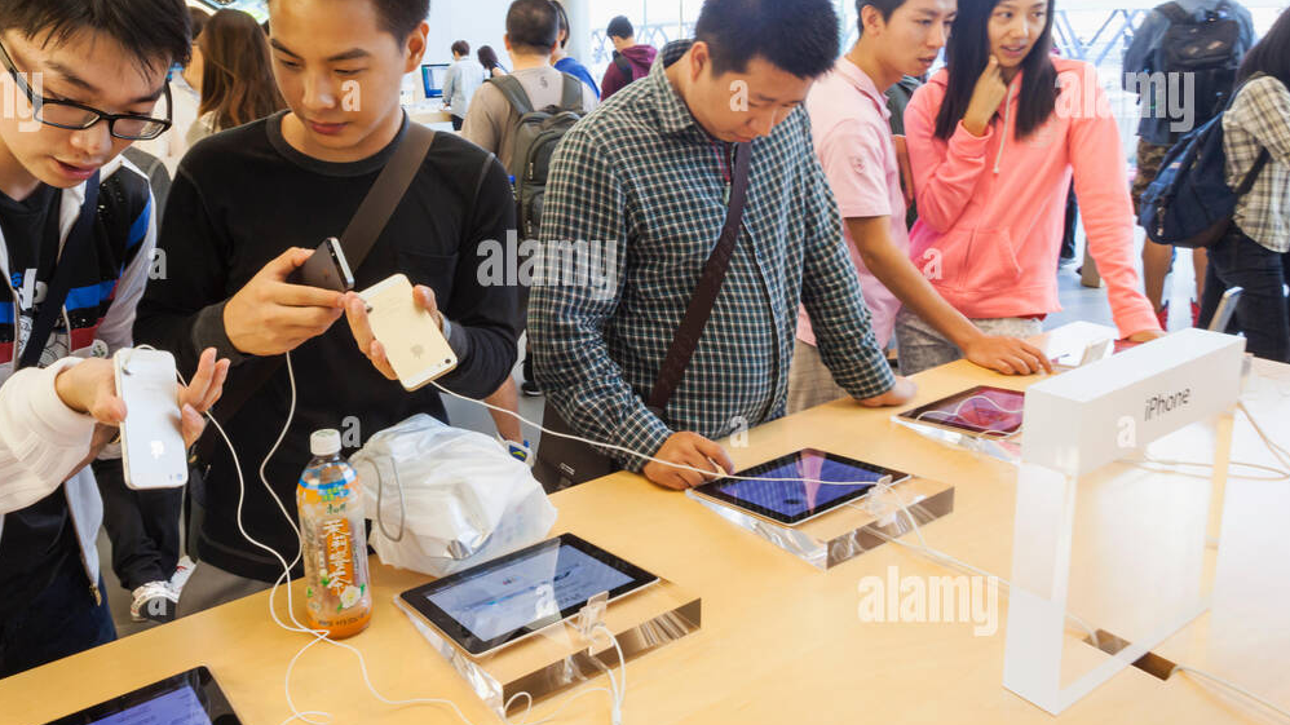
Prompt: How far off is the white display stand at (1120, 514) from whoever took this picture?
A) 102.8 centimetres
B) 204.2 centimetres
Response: A

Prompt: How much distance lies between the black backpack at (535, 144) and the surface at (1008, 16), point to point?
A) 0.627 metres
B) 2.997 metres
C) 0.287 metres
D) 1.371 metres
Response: D

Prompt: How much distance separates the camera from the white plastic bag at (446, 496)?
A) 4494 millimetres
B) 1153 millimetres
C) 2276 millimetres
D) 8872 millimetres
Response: B

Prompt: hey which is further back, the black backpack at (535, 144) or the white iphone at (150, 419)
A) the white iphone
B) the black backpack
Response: B

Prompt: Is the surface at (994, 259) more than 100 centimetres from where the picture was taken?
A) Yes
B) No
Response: A

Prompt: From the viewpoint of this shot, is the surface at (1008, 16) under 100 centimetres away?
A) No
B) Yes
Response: A

